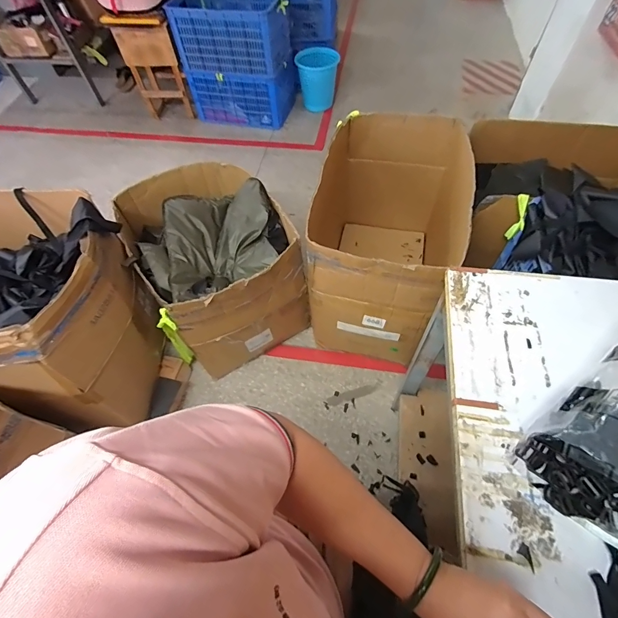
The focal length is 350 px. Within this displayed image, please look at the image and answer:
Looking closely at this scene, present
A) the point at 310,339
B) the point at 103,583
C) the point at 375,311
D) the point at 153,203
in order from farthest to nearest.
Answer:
the point at 310,339
the point at 153,203
the point at 375,311
the point at 103,583

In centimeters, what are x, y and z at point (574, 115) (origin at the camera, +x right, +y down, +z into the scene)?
(123.0, -89.7, 160.7)

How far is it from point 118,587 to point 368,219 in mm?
1610

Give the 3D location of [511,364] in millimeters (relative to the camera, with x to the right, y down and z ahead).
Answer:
(327, 89, 562)

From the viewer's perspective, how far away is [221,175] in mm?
1257

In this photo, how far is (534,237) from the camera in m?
0.85

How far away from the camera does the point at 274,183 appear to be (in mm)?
1903

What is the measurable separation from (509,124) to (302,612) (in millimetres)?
1399

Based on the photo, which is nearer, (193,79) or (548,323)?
(548,323)

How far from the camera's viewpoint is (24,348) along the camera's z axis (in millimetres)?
693

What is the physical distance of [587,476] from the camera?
1.482 feet

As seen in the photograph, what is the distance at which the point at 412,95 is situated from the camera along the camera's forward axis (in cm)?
242.2

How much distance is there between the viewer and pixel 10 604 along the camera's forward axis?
125mm

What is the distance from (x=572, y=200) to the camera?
0.85 m

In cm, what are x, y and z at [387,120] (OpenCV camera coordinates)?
(27.8, -67.4, 123.7)

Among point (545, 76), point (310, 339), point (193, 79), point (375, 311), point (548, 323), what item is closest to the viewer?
point (548, 323)

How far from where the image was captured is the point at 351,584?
46.8cm

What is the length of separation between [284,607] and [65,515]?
17.7 cm

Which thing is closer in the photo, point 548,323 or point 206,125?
point 548,323

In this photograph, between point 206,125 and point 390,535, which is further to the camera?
point 206,125

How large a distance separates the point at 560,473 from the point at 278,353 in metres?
1.05

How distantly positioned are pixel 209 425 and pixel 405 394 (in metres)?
0.92

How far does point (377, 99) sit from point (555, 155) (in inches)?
54.88
